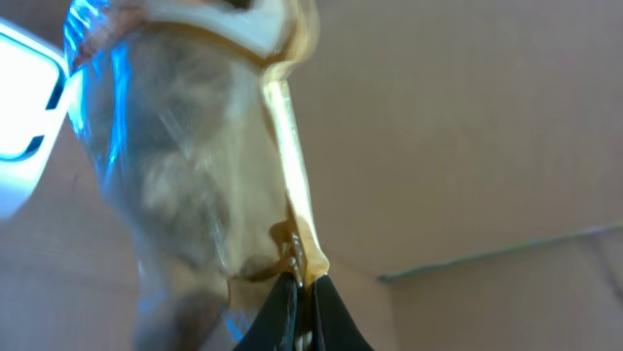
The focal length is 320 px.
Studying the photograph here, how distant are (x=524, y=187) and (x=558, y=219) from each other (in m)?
0.17

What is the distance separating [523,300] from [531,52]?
1.933ft

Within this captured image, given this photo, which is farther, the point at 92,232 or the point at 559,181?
the point at 559,181

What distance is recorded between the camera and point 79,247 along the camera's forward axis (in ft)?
0.94

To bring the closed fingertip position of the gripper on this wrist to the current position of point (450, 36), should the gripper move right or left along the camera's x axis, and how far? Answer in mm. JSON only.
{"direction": "right", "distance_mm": 134}

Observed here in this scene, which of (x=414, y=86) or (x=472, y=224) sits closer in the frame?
(x=414, y=86)

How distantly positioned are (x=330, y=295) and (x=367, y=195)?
450 mm

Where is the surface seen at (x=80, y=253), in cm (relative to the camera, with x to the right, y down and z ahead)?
(-20.8, 7.2, 28.5)

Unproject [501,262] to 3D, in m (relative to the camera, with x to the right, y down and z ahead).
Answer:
(0.437, 0.200, 0.709)

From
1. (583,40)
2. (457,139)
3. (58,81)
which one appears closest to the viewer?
(58,81)

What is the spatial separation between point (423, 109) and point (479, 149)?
0.400 ft

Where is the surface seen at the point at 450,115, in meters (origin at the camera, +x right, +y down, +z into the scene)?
(0.170, -0.070, 0.379)

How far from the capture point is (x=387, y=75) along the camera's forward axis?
0.33 metres

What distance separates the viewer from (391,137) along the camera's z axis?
41.0cm

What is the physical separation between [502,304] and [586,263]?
18.1 cm

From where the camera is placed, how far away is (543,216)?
0.58 m

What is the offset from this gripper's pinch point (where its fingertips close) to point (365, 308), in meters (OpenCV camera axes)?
(0.117, 0.242, 0.556)

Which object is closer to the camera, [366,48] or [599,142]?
[366,48]

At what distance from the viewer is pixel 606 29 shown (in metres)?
0.29

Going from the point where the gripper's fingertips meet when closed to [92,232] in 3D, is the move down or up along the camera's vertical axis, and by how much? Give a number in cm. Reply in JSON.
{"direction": "down", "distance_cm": 2.1}

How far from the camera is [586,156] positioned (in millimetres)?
443

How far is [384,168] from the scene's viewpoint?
18.11 inches

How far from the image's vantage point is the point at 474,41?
11.82 inches

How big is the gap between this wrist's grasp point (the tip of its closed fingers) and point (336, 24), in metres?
0.26

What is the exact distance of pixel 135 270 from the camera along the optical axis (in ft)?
1.05

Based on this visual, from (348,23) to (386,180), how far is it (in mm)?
260

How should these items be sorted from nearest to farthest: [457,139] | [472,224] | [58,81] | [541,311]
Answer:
[58,81] < [457,139] < [472,224] < [541,311]
